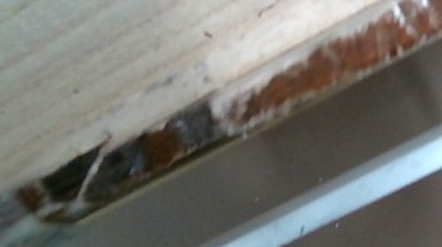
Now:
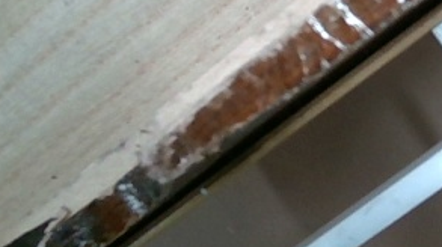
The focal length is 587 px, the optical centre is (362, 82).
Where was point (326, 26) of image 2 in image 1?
moved
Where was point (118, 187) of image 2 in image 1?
moved
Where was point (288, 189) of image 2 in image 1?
hidden
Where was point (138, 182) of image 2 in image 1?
moved
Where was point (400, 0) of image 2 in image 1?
moved
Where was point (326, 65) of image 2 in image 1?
moved
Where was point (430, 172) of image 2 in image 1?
moved
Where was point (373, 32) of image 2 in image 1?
moved
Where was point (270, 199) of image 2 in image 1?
hidden
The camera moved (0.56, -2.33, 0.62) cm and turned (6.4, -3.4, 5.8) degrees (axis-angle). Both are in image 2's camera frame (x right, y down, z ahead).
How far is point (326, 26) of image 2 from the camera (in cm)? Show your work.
In image 1: it moved, so can't triangulate
Depth by eye ≈ 9.8 cm
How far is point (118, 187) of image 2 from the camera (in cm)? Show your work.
In image 1: it moved, so can't triangulate
Depth by eye ≈ 10.5 cm
